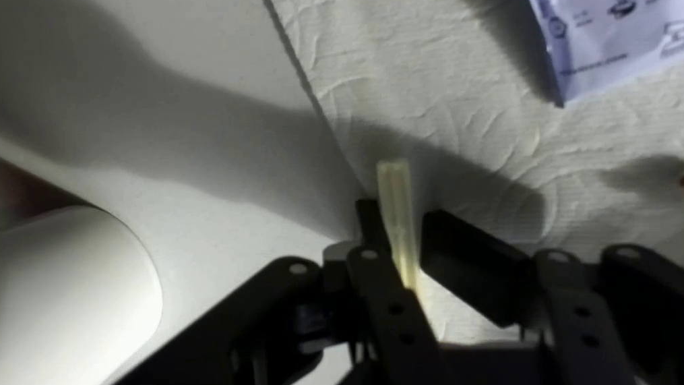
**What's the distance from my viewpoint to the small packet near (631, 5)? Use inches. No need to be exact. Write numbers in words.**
five inches

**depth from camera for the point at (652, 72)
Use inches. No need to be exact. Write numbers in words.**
five inches

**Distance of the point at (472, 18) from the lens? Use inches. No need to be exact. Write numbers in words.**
six inches

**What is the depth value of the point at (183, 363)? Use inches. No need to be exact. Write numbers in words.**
four inches

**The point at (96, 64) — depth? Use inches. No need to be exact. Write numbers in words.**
eight inches

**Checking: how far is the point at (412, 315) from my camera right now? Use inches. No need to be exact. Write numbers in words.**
four inches

